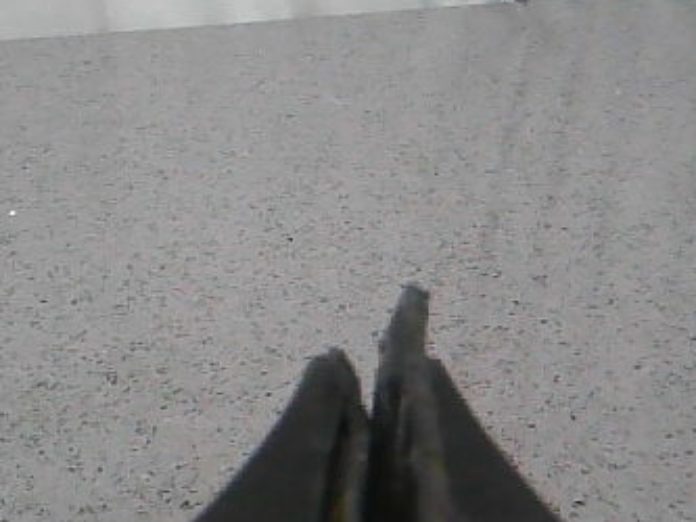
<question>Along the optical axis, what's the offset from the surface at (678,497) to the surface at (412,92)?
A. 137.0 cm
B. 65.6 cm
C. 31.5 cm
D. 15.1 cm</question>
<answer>C.</answer>
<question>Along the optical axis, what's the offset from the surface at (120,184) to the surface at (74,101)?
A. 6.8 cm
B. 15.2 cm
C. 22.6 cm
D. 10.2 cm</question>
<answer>D.</answer>
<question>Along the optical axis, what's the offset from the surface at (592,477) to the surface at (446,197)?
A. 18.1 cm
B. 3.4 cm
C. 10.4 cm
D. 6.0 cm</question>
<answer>A.</answer>
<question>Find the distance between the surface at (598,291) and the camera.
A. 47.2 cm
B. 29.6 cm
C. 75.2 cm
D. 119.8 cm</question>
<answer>A.</answer>
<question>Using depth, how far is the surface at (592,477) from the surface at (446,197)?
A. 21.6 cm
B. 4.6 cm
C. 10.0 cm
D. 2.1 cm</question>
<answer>A.</answer>
